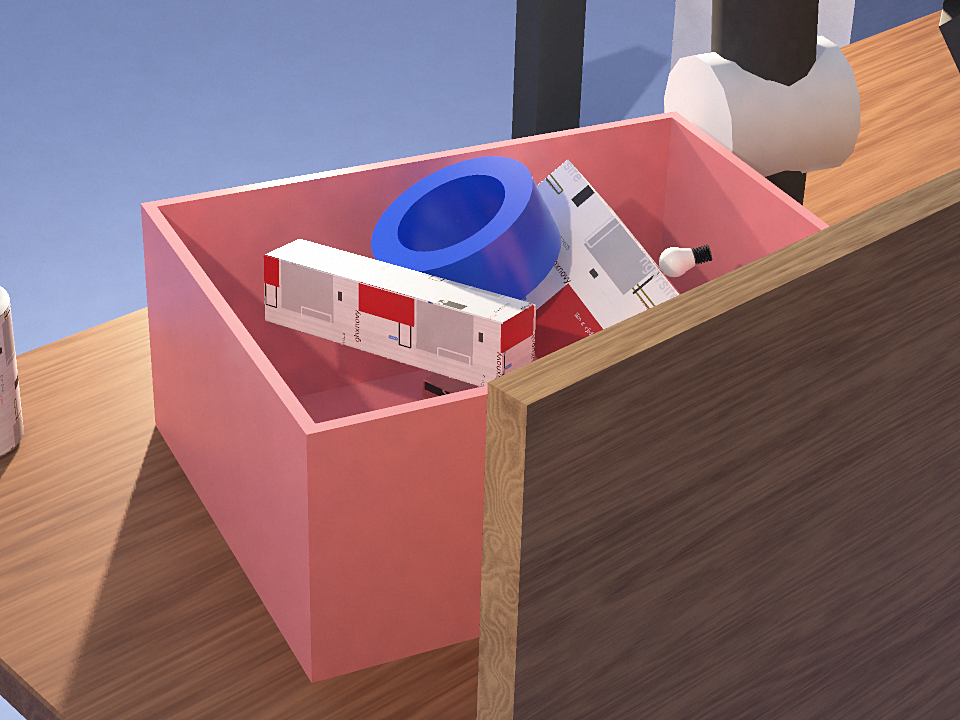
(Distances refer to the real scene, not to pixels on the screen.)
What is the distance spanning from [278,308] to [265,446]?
0.519 ft

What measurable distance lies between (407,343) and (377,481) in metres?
0.147

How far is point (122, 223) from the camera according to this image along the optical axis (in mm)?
3049

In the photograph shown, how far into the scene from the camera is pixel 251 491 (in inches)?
46.73

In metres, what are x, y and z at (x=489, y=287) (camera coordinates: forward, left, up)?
(1.253, -0.006, 0.045)

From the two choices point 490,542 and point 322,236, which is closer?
point 490,542

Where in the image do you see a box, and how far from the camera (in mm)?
(398, 312), 1219 mm

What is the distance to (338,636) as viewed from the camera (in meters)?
1.142

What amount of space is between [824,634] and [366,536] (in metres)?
0.304

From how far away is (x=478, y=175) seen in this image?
130.5 cm

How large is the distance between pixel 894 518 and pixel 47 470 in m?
0.636

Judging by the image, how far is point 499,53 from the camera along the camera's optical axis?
3680mm

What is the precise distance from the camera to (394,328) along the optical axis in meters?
1.226

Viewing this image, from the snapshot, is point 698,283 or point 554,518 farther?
point 698,283

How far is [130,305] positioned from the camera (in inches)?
111.42

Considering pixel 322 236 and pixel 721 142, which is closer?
pixel 322 236

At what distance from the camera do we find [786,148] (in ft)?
4.775

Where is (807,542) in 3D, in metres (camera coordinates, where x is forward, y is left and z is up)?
(0.861, -0.141, -0.079)
